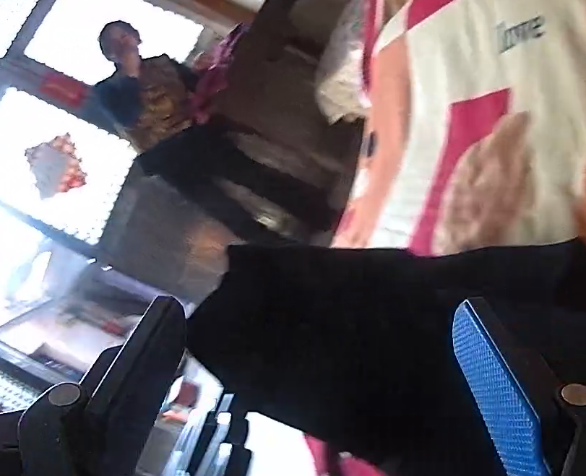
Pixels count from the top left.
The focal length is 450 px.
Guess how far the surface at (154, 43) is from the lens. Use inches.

93.5 inches

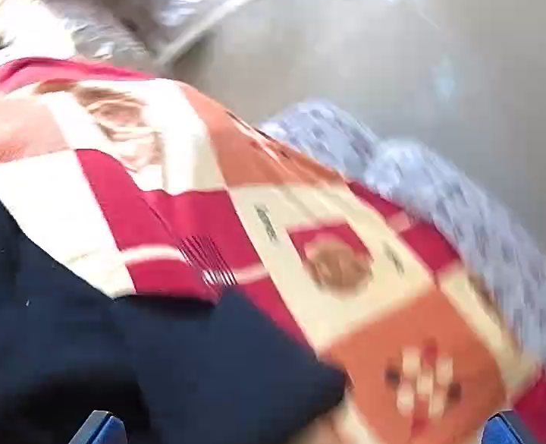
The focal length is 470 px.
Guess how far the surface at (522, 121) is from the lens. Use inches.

48.2 inches

